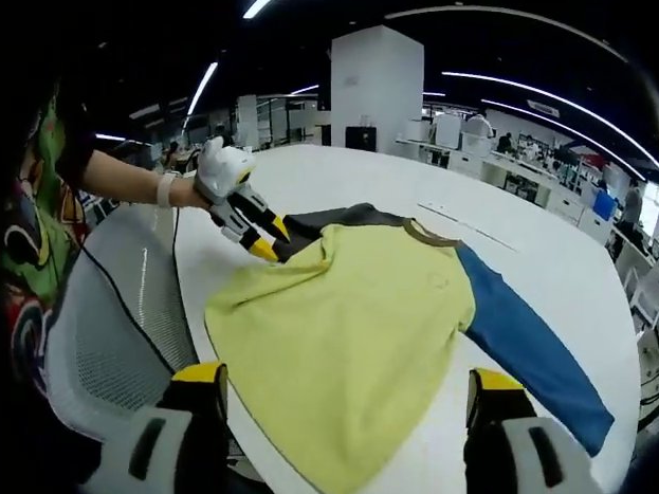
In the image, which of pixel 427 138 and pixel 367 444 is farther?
pixel 427 138

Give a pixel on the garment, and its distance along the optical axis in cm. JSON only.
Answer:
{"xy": [353, 333], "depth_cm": 23.4}

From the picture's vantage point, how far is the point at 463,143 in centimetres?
187.5

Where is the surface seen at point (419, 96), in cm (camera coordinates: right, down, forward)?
(130.6, -233.8, 264.8)

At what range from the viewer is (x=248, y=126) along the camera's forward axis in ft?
16.296

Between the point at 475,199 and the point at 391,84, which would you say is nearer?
the point at 475,199

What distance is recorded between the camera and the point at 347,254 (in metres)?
0.365

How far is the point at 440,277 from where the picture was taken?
1.004ft

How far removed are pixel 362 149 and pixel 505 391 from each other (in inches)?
113.09

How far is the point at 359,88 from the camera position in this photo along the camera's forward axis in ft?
8.152

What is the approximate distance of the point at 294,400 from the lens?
0.169 metres

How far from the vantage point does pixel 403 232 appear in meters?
0.425

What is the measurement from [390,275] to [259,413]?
250 millimetres

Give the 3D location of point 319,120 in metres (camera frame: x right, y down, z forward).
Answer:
(-0.186, -2.112, 3.280)

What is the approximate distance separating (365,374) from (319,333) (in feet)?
0.231

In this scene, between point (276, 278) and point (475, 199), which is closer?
point (276, 278)

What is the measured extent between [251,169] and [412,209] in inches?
15.60

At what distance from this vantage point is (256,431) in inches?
5.51

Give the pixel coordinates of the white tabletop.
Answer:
(544,259)
